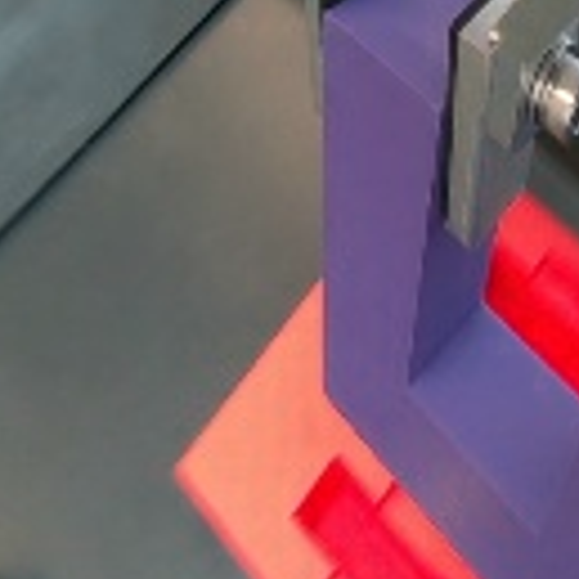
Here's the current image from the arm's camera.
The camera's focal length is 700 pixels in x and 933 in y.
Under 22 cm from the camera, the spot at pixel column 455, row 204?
yes

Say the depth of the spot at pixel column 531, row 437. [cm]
17.0 cm

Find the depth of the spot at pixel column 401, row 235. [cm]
15.1 cm

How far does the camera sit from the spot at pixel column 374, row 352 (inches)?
7.1 in

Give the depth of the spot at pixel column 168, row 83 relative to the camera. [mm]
562 mm

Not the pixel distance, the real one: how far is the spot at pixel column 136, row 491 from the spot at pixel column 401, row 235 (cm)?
34.4 cm

